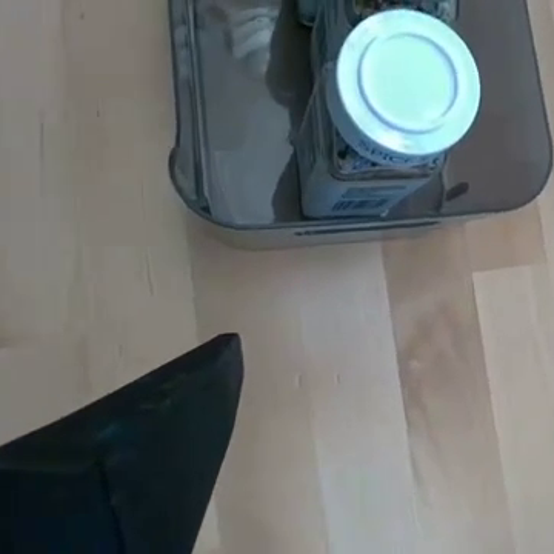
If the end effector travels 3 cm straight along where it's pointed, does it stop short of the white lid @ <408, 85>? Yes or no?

yes

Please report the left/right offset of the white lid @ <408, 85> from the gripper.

right by 0.6 cm

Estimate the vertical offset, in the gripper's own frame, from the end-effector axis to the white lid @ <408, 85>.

up by 5.7 cm

